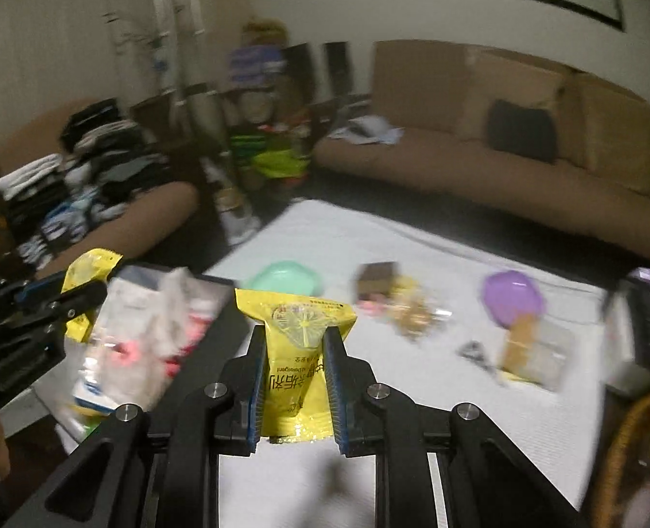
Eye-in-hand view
Question: The green dish at x=284, y=277 is it farther from camera than the small metal clip at x=476, y=353? (Y/N)
Answer: Y.

Question: Now determine: the purple dish at x=514, y=297 or the dark cushion at x=521, y=135, which is farther from the camera?
Answer: The dark cushion.

Question: Report the depth value at the container at x=137, y=348.
Answer: Roughly 35.9 centimetres from the viewpoint.

Question: distance from camera to the brown sofa at x=519, y=164?
Answer: It's roughly 102.5 centimetres from the lens.

Question: Is the point at x=369, y=319 nearer to the camera than the point at x=317, y=185, or the other way round?
Answer: The point at x=369, y=319 is closer.

